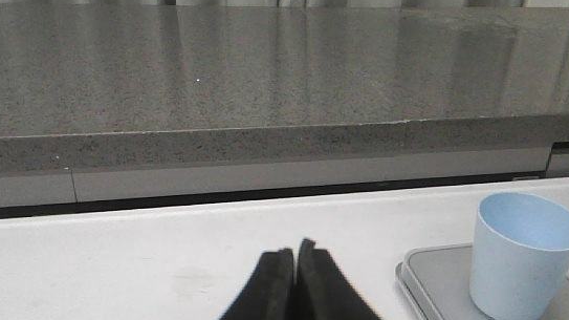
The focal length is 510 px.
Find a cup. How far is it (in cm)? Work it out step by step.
Pixel: (510, 244)
Opposite edges: (486, 314), (544, 199)
Apparent size = √((544 - 486)² + (314 - 199)²) = 129 px
True size ≈ 10.0 cm
Depth = focal length × true size / apparent size = 510 × 10.0 / 129 = 39.5 cm
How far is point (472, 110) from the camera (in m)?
0.629
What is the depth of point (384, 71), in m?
0.745
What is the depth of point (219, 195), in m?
0.601
